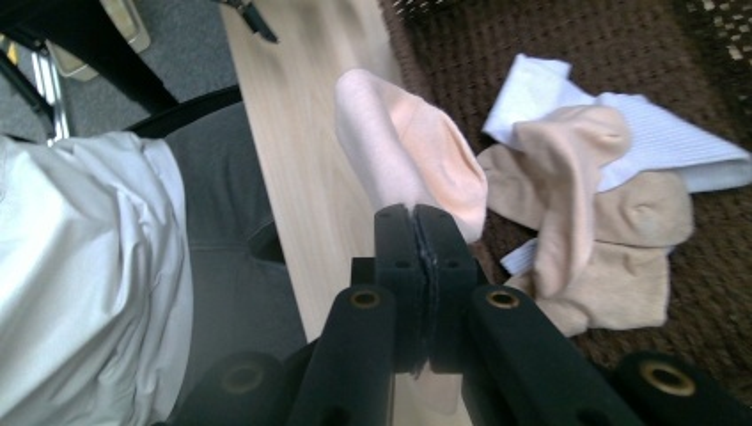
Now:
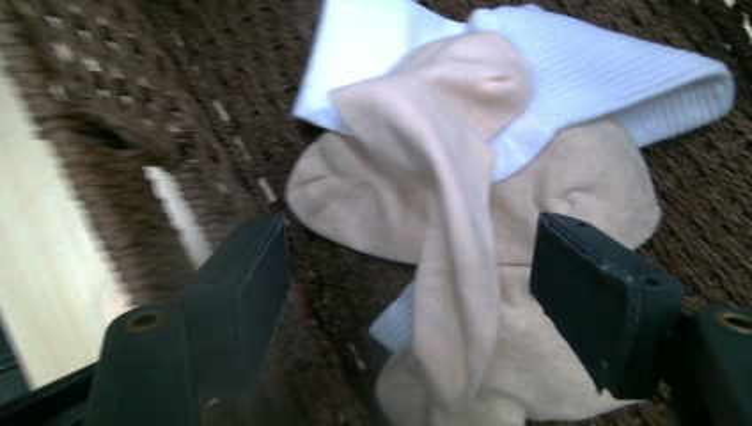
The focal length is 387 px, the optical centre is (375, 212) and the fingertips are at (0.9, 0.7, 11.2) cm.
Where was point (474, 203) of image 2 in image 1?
[588, 197]
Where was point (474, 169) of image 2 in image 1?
[589, 182]
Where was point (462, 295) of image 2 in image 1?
[572, 240]
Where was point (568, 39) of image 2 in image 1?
[658, 121]
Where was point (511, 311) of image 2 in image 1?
[590, 266]
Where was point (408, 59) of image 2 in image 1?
[559, 113]
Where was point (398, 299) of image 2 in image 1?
[521, 247]
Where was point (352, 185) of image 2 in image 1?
[506, 177]
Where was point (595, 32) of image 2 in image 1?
[675, 120]
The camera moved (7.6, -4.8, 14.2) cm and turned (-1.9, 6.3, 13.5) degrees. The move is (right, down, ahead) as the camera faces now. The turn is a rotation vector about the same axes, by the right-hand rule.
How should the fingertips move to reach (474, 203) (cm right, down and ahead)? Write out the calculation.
In image 1: (588, 197)
Lens distortion: small
Without the rotation = (588, 197) rotated by (1.9, -6.3, -13.5) degrees = (526, 143)
Disparity in y = 143 − 203 = -60 px
Pixels from centre = 143 − 212 = -69 px
Depth = (focal length × move down − pixels from centre × move ahead) ÷ disparity = (387 × (-4.8) − (-69) × 14.2) ÷ (-60) = (-1857.6 − (-979.8)) ÷ (-60) = -877.8 ÷ (-60) = 14.6 cm
Right of the camera = (x − centre x) × depth ÷ focal length = (474 − 375) × 14.6 ÷ 387 = 3.7 cm
Down from the camera = (y − centre y) × depth ÷ focal length = (203 − 212) × 14.6 ÷ 387 = -0.3 cm
Offset = (right, down, depth) − fingertips = (3.7, -0.3, 14.6) − (0.9, 0.7, 11.2) = (2.8, -1.0, 3.4) cm
Between the fingers? no
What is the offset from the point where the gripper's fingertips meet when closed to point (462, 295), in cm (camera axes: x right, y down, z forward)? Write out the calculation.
In image 1: (572, 240)
Lens distortion: small
Without the rotation = (572, 240) rotated by (1.9, -6.3, -13.5) degrees = (521, 187)
Disparity in y = 187 − 295 = -108 px
Pixels from centre = 187 − 212 = -25 px
Depth = (focal length × move down − pixels from centre × move ahead) ÷ disparity = (387 × (-4.8) − (-25) × 14.2) ÷ (-108) = (-1857.6 − (-355)) ÷ (-108) = -1502.6 ÷ (-108) = 13.9 cm
Right of the camera = (x − centre x) × depth ÷ focal length = (462 − 375) × 13.9 ÷ 387 = 3.1 cm
Down from the camera = (y − centre y) × depth ÷ focal length = (295 − 212) × 13.9 ÷ 387 = 3.0 cm
Offset = (right, down, depth) − fingertips = (3.1, 3.0, 13.9) − (0.9, 0.7, 11.2) = (2.2, 2.3, 2.7) cm
Between the fingers? no
